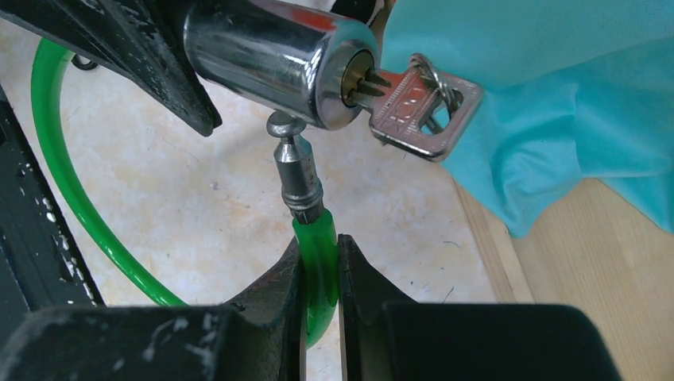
- Any idea how far pixel <652, 313> is from pixel <560, 40> (metres)?
- 0.32 m
- I want to know how far pixel <126, 156> is from the camera. Report lengths in metres.
- 0.37 m
- how far apart pixel <335, 174> and pixel <126, 156>
Report lengths in metres.
- 0.23 m
- Pixel <548, 59> vs pixel <145, 155>, which is nearer the lens?
- pixel <548, 59>
- please estimate depth for pixel <652, 313>
Report lengths in metres.
- 0.34 m
